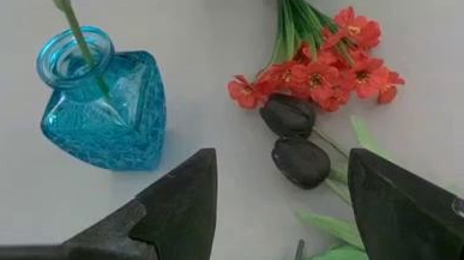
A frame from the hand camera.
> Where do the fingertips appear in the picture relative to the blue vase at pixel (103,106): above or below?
Below.
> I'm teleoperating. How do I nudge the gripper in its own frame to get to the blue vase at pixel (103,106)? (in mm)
left by 101 / down by 30 / forward by 130
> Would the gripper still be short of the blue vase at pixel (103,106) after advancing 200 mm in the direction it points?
No.
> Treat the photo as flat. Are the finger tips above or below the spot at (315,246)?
Above.
